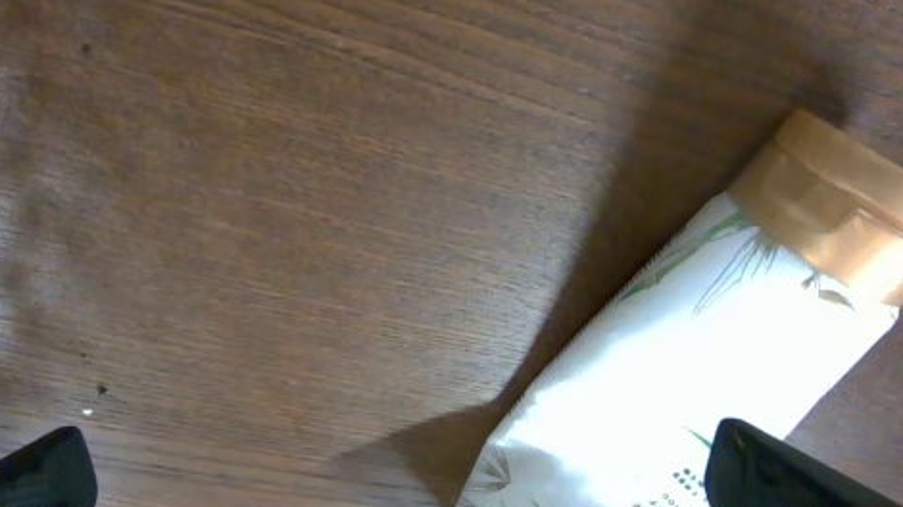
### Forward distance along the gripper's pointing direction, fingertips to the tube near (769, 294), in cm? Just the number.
6

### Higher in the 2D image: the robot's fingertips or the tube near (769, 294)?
The tube near (769, 294).

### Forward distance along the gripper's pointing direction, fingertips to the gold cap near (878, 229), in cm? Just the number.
5

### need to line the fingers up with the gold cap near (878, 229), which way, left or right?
right

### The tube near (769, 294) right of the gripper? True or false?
True.

